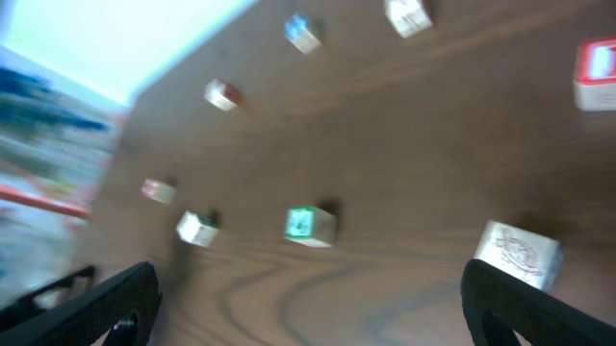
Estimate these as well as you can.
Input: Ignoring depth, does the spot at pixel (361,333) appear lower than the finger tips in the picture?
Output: Yes.
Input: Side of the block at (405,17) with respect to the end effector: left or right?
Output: Right.
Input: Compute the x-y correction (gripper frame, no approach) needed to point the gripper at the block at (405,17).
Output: Right: 0.096 m, up: 0.082 m.
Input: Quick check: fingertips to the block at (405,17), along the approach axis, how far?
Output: 0.266 m.
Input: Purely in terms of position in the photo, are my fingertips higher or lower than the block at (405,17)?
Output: Lower.
